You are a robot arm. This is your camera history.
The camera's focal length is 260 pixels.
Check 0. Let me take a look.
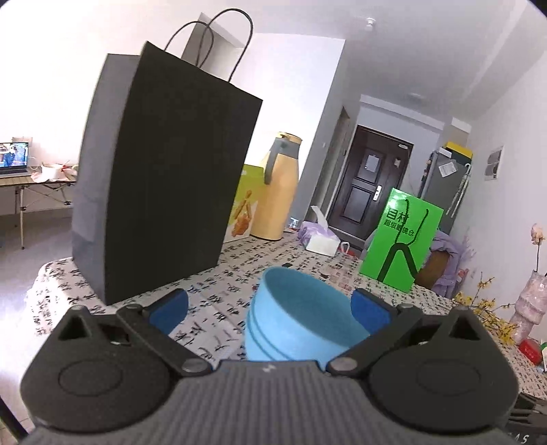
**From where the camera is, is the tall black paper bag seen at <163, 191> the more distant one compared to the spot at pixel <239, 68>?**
no

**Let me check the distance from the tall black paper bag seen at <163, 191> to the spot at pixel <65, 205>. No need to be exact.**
2.1 metres

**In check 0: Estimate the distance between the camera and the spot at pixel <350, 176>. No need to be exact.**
5.0 metres

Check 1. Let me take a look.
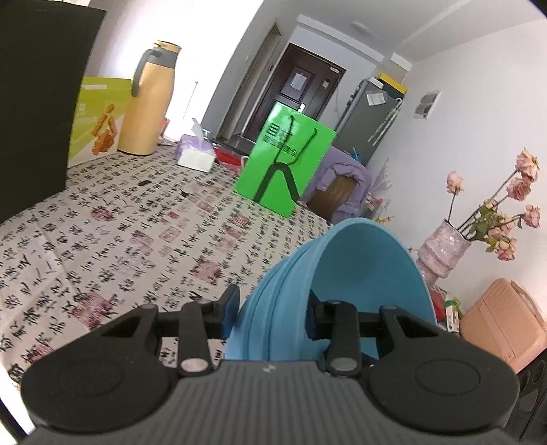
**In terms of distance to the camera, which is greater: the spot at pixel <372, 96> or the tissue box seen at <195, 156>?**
the spot at pixel <372, 96>

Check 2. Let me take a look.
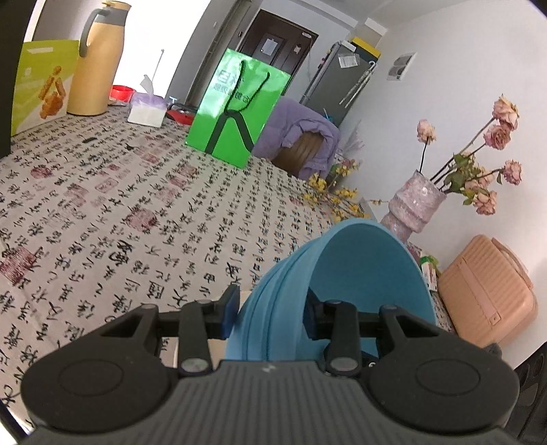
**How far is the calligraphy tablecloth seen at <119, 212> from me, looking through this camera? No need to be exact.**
0.3 metres

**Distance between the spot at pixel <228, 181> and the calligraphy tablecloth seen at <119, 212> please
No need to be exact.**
0.3 metres

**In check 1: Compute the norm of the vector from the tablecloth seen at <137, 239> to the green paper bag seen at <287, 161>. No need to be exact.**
0.4 metres

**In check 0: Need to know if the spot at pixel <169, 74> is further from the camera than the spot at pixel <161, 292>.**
no

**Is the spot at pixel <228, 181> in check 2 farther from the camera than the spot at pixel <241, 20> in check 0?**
no

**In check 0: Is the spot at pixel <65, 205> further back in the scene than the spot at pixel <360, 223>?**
no

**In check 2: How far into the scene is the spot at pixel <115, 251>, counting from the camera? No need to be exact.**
0.3 metres

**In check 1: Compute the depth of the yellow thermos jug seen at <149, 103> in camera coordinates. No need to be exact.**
0.6 metres

